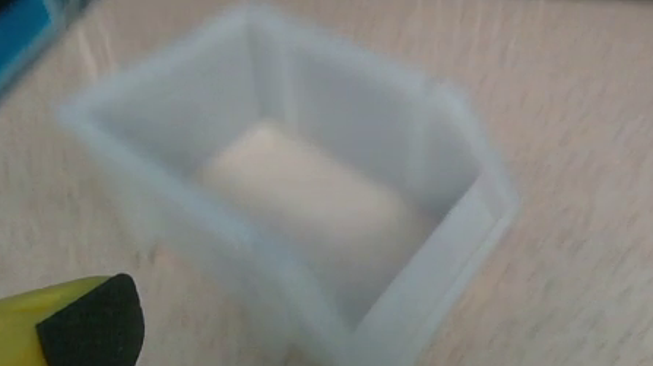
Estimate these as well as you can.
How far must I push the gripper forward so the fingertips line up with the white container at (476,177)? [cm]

15.9 cm.

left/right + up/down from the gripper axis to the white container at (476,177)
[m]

Right 0.030 m, down 0.083 m.

